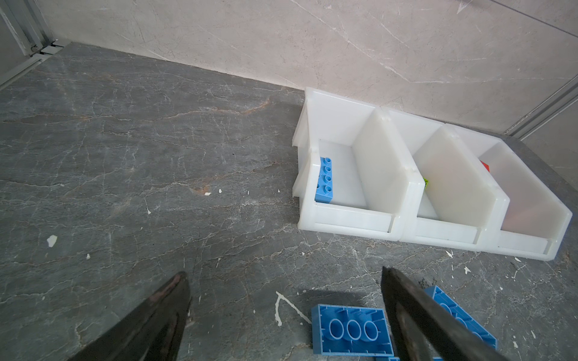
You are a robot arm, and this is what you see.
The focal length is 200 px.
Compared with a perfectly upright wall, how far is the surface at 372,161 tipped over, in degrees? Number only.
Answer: 1
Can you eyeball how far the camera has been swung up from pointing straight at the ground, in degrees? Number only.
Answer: 40
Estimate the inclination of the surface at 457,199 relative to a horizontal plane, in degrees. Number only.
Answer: 90
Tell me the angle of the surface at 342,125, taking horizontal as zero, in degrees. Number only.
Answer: 90
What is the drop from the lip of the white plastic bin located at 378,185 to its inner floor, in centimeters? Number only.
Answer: 7
